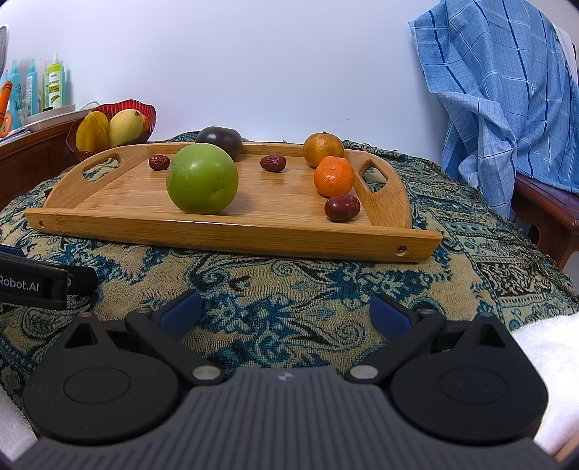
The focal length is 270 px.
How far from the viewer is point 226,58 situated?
1.917 ft

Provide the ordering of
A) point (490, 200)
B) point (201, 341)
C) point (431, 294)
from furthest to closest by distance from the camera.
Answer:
point (490, 200) → point (431, 294) → point (201, 341)

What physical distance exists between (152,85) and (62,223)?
0.617m

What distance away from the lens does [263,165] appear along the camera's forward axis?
0.323m

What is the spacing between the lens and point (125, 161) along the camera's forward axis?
0.328 metres

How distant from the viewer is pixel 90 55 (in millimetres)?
540

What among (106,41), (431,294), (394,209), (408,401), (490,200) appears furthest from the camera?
(106,41)

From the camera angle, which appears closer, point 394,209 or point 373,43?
point 394,209

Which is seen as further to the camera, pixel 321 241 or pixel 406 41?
pixel 406 41

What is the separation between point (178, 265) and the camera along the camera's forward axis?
0.177 m

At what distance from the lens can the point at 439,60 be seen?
20.33 inches

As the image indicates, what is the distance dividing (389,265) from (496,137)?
1.572 feet

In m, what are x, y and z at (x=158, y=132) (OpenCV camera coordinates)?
(-0.370, -0.284, 0.678)

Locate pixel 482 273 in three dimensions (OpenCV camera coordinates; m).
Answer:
(0.164, 0.036, 0.181)

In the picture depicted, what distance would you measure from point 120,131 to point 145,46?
1.181ft

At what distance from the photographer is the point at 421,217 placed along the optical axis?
25.8cm

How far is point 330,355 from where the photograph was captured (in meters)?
0.127

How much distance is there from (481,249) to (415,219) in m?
0.077

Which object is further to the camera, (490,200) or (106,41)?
(106,41)

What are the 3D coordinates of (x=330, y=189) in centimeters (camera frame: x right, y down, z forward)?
(4.1, -4.0, 25.3)

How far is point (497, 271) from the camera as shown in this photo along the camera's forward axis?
185 mm

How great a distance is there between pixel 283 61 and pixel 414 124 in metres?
0.393

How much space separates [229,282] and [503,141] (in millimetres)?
577
